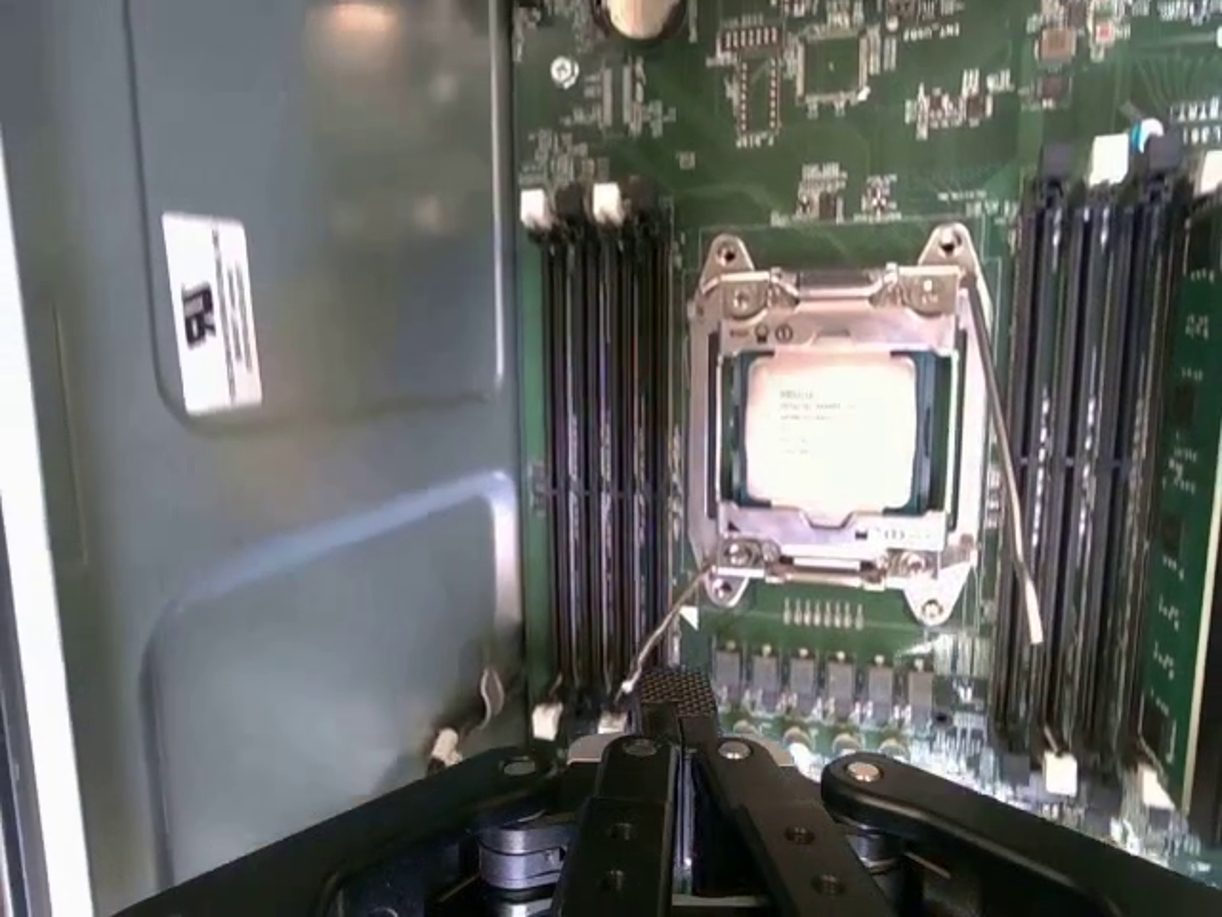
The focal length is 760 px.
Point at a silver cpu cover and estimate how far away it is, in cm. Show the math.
Location: (821, 295)
Opposite edges: (688, 424), (1003, 424)
Apparent span = 1003 - 688 = 315 px
Actual span ≈ 8.0 cm
Distance from the camera = focal length · actual span / apparent span = 760 · 8.0 / 315 = 19.3 cm
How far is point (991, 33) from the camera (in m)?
0.178
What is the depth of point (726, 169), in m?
0.200
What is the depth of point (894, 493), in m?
0.192
